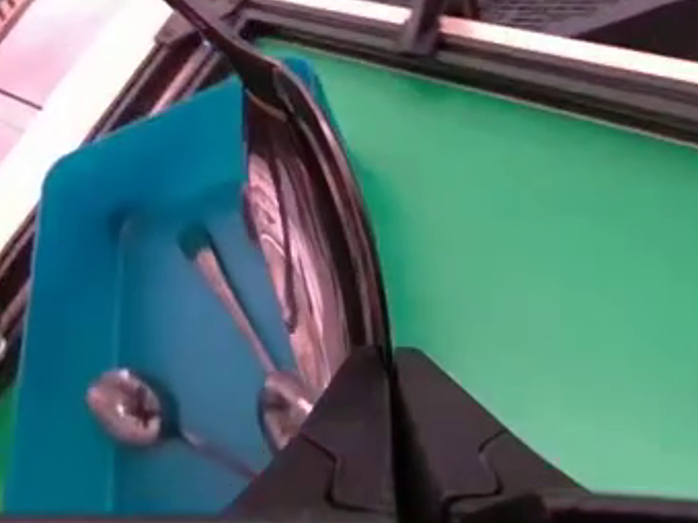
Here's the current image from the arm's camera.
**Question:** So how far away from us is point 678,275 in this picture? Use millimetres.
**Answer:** Close to 304 millimetres.

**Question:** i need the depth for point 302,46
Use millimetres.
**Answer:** Its depth is about 466 millimetres.

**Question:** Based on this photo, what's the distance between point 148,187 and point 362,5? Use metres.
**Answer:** My estimate is 0.185 metres.

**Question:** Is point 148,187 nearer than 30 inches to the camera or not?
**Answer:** yes

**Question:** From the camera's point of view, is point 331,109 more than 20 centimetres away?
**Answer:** yes

